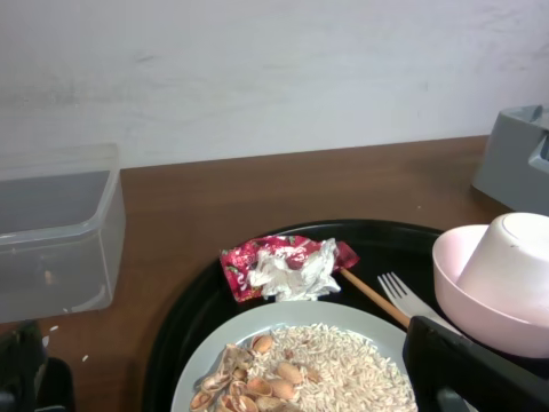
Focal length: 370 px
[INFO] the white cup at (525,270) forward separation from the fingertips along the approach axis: 0.142m
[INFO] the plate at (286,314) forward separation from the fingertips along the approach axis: 0.164m
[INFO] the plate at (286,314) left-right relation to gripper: right
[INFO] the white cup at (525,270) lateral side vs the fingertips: right
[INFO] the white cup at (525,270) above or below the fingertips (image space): above
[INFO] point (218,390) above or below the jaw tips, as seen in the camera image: below
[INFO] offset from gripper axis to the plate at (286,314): right 0.049m, down 0.141m
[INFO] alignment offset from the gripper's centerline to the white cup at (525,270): right 0.210m, down 0.081m
